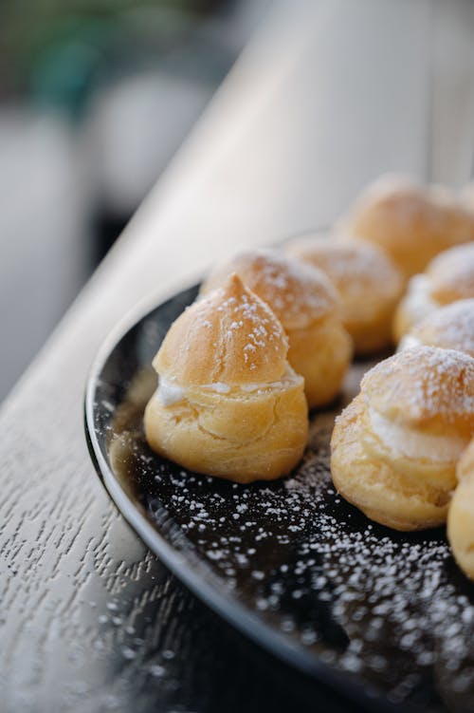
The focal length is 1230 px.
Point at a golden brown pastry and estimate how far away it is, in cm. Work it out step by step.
Location: (228, 391)
Edges: (215, 290), (238, 480)
Size in pixels = sqrt((238 - 215)^2 + (480 - 290)^2) = 191 px
True size: about 5.4 cm
Depth = focal length * true size / size in pixels = 1230 * 5.4 / 191 = 34.8 cm
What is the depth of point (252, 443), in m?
0.348
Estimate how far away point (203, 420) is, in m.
0.347
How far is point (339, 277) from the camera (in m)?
0.435
